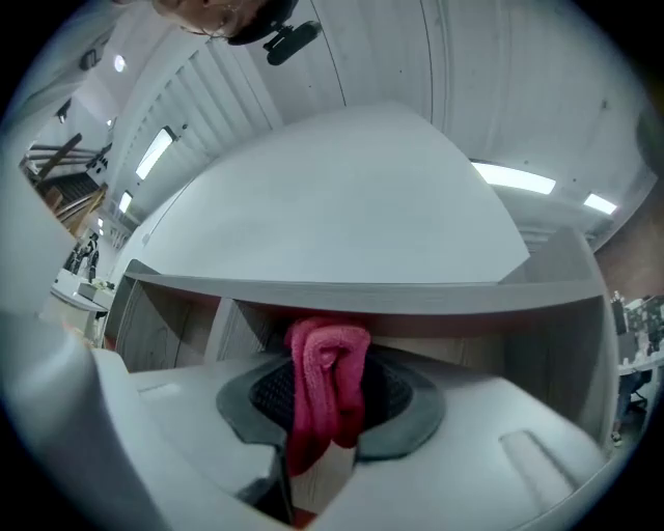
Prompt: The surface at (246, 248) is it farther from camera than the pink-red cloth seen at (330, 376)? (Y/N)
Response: Y

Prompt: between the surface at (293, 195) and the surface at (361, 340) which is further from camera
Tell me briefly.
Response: The surface at (293, 195) is the more distant one.

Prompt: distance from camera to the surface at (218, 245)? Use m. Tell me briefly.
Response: The depth is 0.362m.

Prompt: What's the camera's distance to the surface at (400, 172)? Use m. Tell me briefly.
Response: Maybe 0.318m.

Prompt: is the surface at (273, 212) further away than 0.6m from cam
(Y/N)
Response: N

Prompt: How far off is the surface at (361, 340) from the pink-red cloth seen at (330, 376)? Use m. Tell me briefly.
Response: 0.029m

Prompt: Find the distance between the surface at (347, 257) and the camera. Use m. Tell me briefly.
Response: The surface at (347, 257) sits about 0.241m away.

